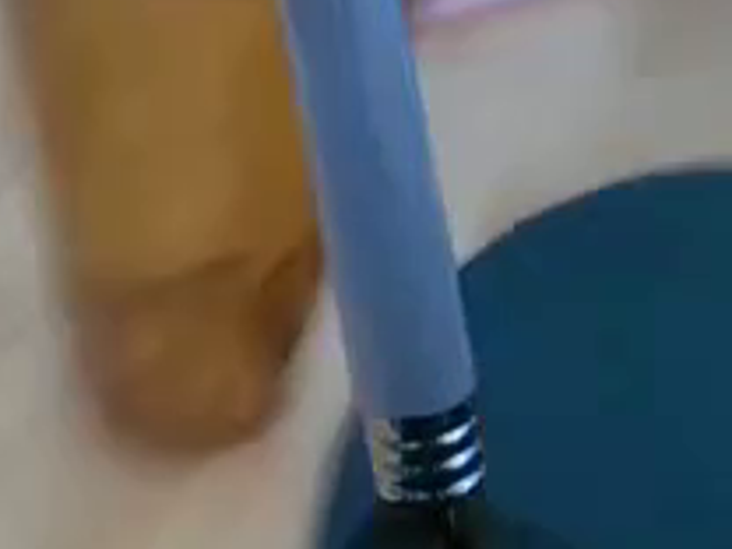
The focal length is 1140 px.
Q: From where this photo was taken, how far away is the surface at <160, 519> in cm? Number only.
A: 29.1
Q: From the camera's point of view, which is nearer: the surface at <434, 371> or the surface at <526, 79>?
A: surface at <434, 371>
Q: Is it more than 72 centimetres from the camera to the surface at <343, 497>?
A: no
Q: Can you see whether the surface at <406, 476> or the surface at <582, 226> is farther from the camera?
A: surface at <582, 226>
